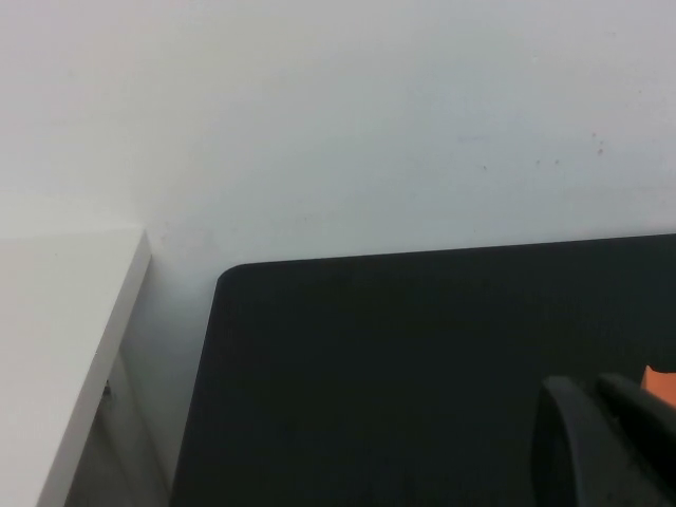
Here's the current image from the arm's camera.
distance from camera to the spot at (365, 102)? Report lengths in m. Format: JSON
=> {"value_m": 0.614}
Guess how far the spot at (537, 348) is from the lens. Report lengths in m. Format: JSON
=> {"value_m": 0.562}
Would the spot at (160, 326) be farther from the viewpoint than the spot at (360, 323)? Format: JSON
=> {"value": true}
The spot at (436, 192) is how far from the camera? Report lengths in m. Format: JSON
=> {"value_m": 0.668}
Is the spot at (323, 85) more distant from the camera than 0.37 m? Format: JSON
=> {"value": true}
Compute the depth of the spot at (429, 369) in camera coordinates. Report lengths in m. Format: JSON
=> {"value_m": 0.544}
